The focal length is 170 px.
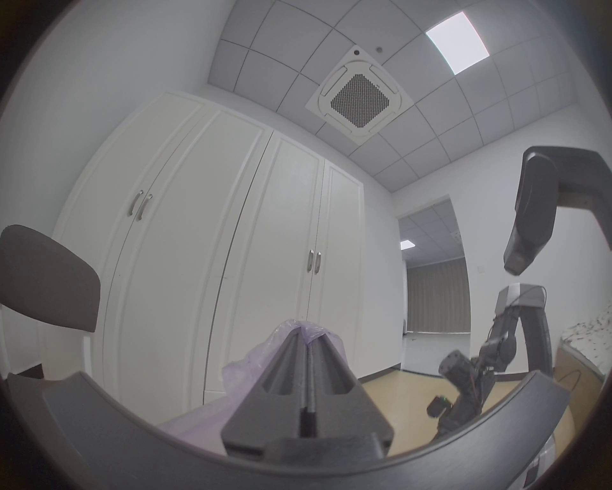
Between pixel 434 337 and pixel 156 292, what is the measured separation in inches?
269.72

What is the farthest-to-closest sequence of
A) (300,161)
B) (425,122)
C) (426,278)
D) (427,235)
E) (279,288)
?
(426,278) > (427,235) > (425,122) > (300,161) > (279,288)

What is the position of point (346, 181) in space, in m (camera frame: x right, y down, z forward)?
(0.291, -0.465, 1.141)

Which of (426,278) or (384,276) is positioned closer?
(384,276)

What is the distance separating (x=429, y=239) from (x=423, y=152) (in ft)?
10.376

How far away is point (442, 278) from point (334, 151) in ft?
21.011

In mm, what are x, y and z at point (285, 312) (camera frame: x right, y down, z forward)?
(-88, 289, 678)

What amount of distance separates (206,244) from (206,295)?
0.188 m

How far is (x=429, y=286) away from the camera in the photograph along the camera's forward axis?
5646 mm

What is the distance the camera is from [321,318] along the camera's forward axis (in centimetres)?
76.6

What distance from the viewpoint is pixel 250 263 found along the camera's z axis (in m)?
0.648

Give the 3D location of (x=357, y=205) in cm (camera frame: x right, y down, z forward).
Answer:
(37.1, -28.4, 113.9)

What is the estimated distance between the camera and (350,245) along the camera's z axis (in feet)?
3.268

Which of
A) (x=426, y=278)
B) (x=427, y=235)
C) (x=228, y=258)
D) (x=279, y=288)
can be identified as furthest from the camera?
(x=426, y=278)

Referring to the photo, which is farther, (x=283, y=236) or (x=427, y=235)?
(x=427, y=235)

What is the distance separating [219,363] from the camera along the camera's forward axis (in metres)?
0.484

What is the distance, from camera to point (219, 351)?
0.498 meters

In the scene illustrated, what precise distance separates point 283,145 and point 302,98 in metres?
1.295

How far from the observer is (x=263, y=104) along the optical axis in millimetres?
1651

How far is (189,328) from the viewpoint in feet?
1.527

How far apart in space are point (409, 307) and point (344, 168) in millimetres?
6732

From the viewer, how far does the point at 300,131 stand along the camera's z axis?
1913 millimetres
